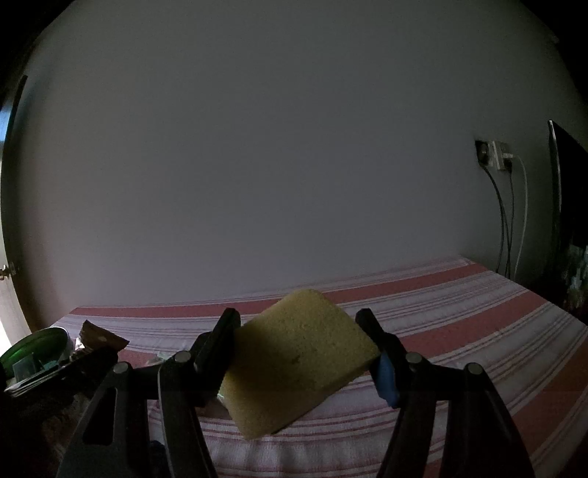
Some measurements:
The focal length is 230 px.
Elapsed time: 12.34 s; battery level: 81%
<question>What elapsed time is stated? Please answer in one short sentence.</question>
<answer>The stated elapsed time is 12.34 s.</answer>
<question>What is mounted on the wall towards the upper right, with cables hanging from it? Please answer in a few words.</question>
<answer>An electrical outlet with plugs</answer>
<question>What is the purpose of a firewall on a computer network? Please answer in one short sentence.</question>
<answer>A firewall filters network traffic in order to block unauthorised connections.</answer>
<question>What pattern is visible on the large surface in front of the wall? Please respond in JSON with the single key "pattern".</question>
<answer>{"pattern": "stripes"}</answer>
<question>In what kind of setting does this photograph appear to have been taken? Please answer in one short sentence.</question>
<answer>It appears to have been taken indoors, beside a broad cloth-covered surface that resembles a bed.</answer>
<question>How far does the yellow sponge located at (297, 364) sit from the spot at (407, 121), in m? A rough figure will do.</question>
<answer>0.47 meters.</answer>
